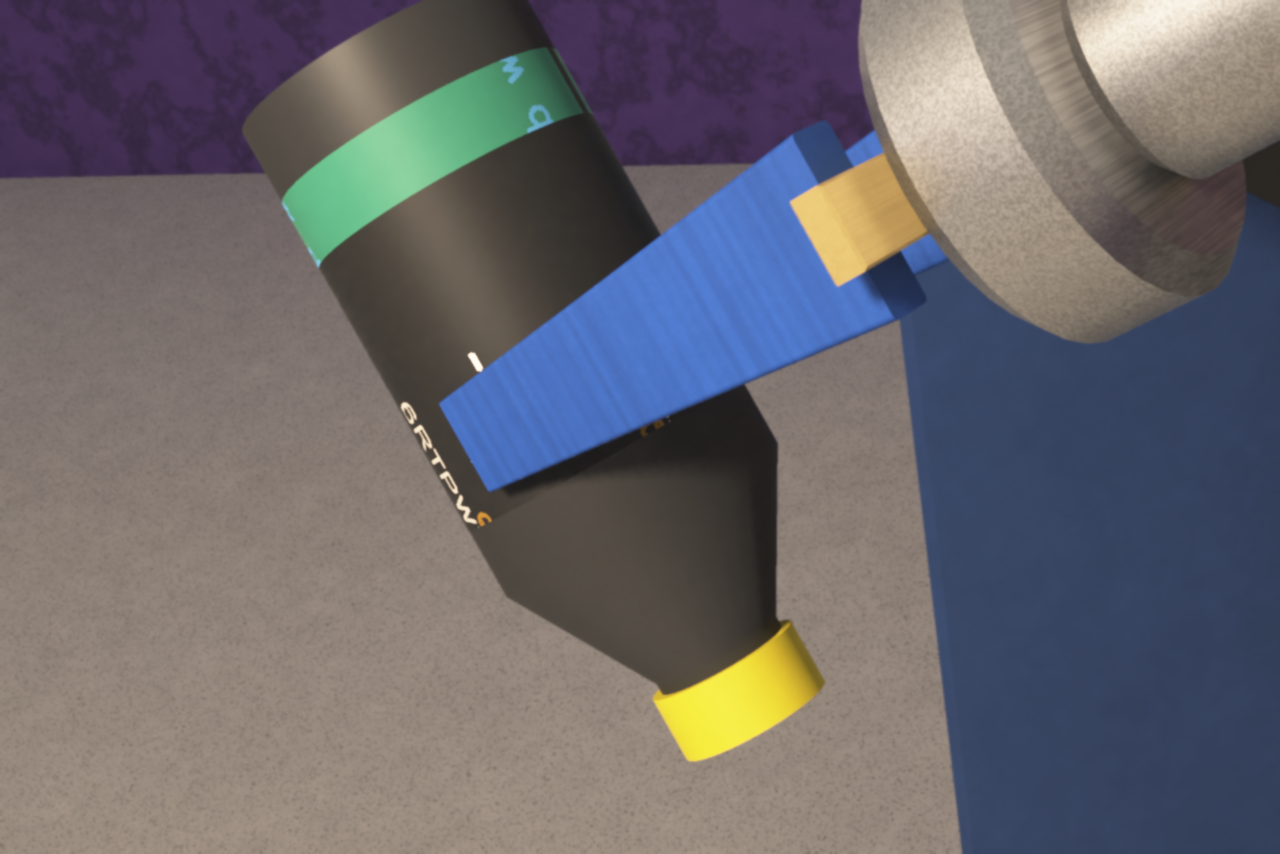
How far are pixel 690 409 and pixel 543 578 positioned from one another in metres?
0.040

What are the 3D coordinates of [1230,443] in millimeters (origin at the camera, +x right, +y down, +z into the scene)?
(368, 10, 1277)

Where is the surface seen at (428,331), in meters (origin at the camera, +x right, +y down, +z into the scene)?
(-0.037, -0.017, 0.360)

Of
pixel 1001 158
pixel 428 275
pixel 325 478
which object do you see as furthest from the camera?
pixel 325 478

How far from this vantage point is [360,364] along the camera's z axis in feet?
10.011

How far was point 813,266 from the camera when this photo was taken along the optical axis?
301 mm

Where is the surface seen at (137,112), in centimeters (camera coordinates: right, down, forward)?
(-99.1, -62.0, 404.0)

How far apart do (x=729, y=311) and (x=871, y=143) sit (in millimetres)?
70

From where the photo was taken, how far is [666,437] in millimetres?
359

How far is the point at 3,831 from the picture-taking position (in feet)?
6.890

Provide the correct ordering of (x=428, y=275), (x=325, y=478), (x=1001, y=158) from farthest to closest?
(x=325, y=478), (x=428, y=275), (x=1001, y=158)

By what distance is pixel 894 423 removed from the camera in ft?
8.512

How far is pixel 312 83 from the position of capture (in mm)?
357

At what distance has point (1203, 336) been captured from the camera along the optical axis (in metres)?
1.240

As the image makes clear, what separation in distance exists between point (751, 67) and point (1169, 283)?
3245 millimetres

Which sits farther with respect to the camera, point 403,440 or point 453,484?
point 403,440

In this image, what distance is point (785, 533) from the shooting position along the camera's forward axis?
238.8 centimetres

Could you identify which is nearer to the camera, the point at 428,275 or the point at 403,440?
the point at 428,275

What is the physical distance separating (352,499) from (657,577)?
2.322m

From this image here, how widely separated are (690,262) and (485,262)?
0.054 m

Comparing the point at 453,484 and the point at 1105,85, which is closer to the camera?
the point at 1105,85

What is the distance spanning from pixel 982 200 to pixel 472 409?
0.341 ft

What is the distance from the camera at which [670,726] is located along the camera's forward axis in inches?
15.06
